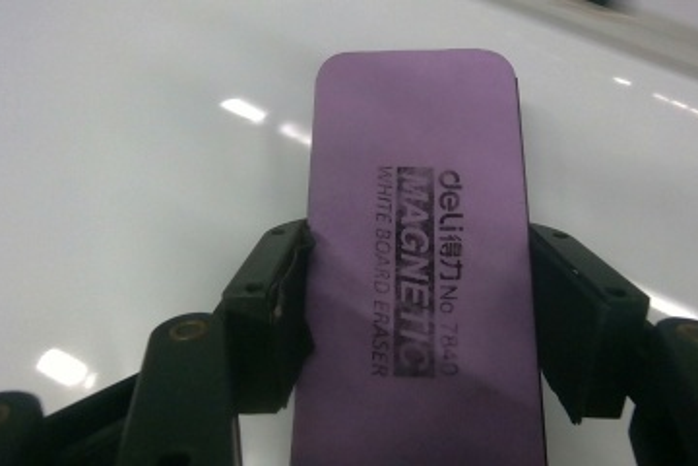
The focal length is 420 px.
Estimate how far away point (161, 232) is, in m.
0.125
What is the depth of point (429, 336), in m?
0.080
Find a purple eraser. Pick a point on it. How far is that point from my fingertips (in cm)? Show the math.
Where the fingertips would meet: pixel (404, 257), depth ≈ 11.2 cm
Purple eraser: pixel (419, 391), depth ≈ 7.8 cm
Forward = object depth - fingertip depth = 7.8 - 11.2 = -3.4 cm
Right of the fingertips ≈ 0.0 cm
Down from the fingertips ≈ 2.3 cm
Straight-line distance = √(forward² + right² + down²) = √((-3.4)² + 0.0² + 2.3²) = 4.1 cm
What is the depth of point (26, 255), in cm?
12.4
